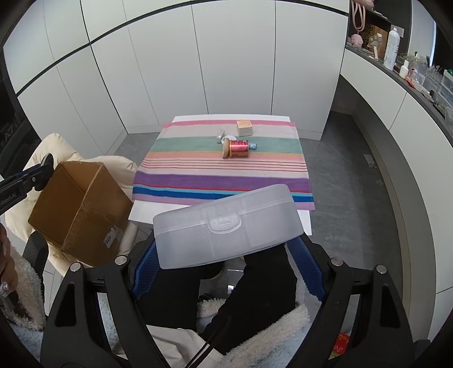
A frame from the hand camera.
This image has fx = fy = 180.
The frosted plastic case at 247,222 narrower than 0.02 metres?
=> No
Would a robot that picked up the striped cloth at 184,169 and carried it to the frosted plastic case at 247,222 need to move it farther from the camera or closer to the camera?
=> Closer
